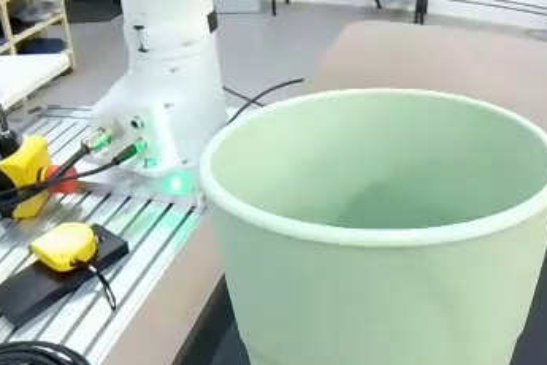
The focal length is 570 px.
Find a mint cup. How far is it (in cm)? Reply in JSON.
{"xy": [378, 167], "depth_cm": 15.3}
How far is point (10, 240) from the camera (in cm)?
62.7
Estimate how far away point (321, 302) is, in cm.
10.9
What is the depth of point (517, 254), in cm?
10.2
